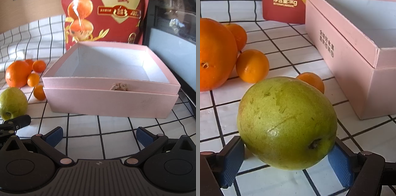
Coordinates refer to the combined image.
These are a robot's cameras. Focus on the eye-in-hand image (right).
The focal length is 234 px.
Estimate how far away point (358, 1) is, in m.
0.323
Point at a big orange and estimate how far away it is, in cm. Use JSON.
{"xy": [202, 54], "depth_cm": 18.2}
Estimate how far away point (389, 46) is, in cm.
30.5
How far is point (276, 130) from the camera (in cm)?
11.3
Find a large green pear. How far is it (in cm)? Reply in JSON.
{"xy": [286, 123], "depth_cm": 11.3}
